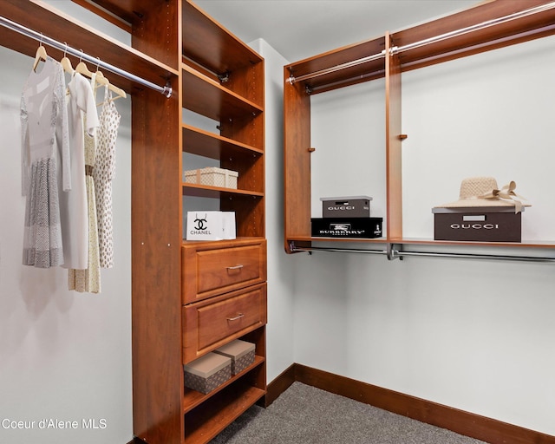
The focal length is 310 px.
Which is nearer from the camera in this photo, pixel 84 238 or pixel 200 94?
pixel 84 238

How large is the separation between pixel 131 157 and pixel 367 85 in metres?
1.57

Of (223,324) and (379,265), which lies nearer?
(223,324)

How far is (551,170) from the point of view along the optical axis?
160 centimetres

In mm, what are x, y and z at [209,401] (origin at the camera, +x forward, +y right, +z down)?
(1871, -408, 1073)

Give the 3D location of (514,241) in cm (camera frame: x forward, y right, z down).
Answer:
(146, 111, 9)

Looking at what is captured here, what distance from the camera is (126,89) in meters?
1.54

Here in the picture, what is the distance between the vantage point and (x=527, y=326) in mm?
1680

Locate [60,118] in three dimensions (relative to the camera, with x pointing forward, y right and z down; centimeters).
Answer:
(106, -74, -35)

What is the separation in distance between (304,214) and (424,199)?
791mm

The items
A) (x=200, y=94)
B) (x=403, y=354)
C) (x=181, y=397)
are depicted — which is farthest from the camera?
(x=403, y=354)

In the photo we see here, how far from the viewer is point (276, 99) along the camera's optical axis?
7.34 ft

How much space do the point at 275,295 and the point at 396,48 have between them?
171 centimetres

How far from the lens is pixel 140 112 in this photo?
157 cm

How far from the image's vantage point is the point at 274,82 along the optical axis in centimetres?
222

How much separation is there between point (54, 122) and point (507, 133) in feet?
6.96

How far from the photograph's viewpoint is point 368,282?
2148 mm

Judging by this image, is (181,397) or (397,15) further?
(397,15)

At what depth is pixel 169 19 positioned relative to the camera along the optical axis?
1.44 meters

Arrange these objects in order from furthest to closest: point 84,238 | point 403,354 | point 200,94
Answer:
1. point 403,354
2. point 200,94
3. point 84,238

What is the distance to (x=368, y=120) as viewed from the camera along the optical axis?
6.97ft

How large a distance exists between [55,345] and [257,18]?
6.63 ft

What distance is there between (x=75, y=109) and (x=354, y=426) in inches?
85.3
